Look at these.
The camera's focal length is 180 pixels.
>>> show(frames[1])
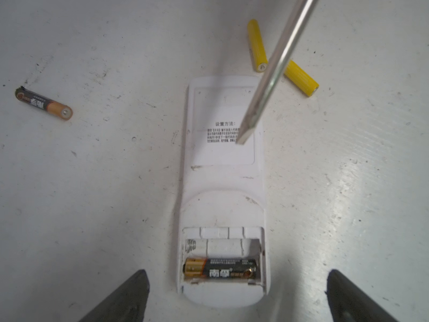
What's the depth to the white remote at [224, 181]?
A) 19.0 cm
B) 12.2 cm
B
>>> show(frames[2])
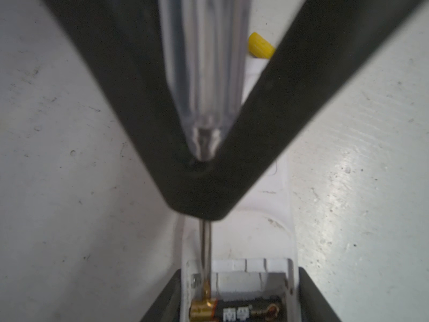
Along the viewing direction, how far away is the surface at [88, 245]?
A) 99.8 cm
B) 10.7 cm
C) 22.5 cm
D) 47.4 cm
B
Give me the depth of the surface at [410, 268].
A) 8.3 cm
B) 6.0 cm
A
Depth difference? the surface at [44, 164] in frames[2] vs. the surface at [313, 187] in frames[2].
2.3 cm
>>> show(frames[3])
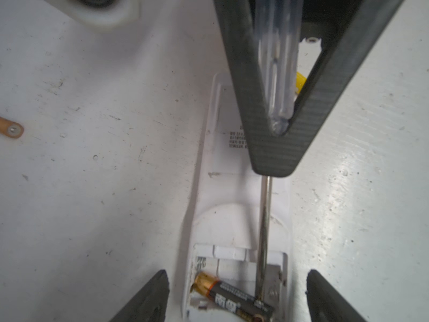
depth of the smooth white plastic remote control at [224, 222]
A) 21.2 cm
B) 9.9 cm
B
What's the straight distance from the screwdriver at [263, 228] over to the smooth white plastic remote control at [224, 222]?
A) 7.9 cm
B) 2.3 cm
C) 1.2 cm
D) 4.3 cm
B
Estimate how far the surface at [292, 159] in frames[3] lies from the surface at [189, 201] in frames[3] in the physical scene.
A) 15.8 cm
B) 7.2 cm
B
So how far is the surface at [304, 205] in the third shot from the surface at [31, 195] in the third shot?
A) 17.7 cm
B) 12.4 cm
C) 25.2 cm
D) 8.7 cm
A
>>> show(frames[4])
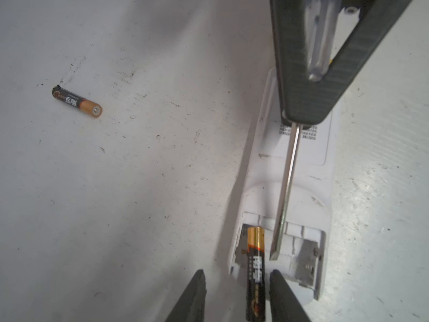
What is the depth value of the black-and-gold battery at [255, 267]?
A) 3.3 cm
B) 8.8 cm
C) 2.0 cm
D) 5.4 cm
B
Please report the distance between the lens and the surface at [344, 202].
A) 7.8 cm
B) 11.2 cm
B
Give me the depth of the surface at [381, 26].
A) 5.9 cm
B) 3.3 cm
A
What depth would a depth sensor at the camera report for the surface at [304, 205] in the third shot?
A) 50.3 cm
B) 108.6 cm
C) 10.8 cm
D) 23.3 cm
C
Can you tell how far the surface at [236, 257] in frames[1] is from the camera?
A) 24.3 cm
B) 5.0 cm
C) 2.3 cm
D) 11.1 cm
D
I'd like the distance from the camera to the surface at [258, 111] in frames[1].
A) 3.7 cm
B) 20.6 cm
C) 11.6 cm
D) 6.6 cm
D
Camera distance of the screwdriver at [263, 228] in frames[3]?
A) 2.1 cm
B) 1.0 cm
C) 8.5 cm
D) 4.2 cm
C
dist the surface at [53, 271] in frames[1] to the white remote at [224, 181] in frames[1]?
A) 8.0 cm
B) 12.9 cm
B
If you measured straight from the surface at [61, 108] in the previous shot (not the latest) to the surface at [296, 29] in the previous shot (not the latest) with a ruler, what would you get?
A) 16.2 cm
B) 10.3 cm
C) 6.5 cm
A
